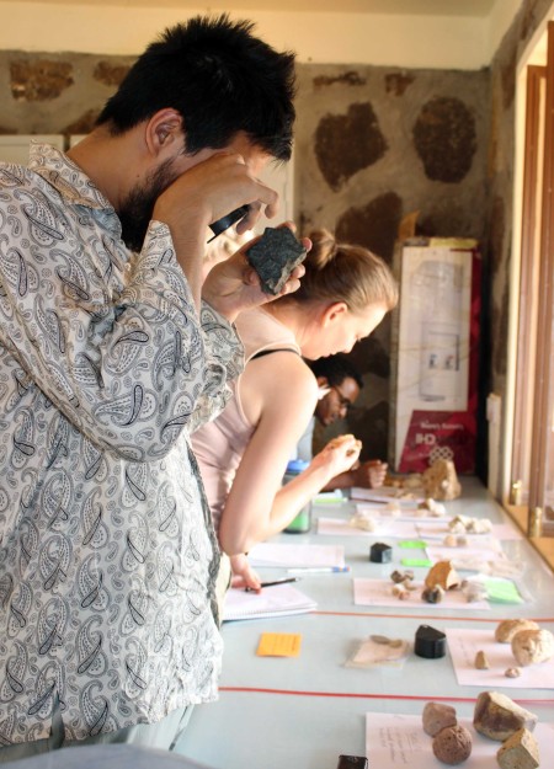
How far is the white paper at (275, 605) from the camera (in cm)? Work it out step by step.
Endpoints: (222, 610), (315, 602)
Actual size: about 19.1 cm
Size in the image = sqrt((315 - 222)^2 + (610 - 602)^2) = 93 px
Focal length: about 830 px
Distance from the camera = focal length * actual size / size in the image = 830 * 19.1 / 93 = 170.5 cm
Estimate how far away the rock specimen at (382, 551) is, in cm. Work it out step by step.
Endpoints: (369, 553), (392, 553)
Actual size: about 5.5 cm
Size in the image = 392 - 369 = 23 px
Distance from the camera = focal length * actual size / size in the image = 830 * 5.5 / 23 = 198.5 cm
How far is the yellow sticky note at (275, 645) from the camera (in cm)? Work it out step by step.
Endpoints: (257, 644), (301, 646)
Actual size: about 7.8 cm
Size in the image = sqrt((301 - 257)^2 + (646 - 644)^2) = 44 px
Distance from the camera = focal length * actual size / size in the image = 830 * 7.8 / 44 = 147.1 cm
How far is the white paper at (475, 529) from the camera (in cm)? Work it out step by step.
Endpoints: (415, 528), (515, 528)
Actual size: about 27.7 cm
Size in the image = 515 - 415 = 100 px
Distance from the camera = focal length * actual size / size in the image = 830 * 27.7 / 100 = 229.9 cm
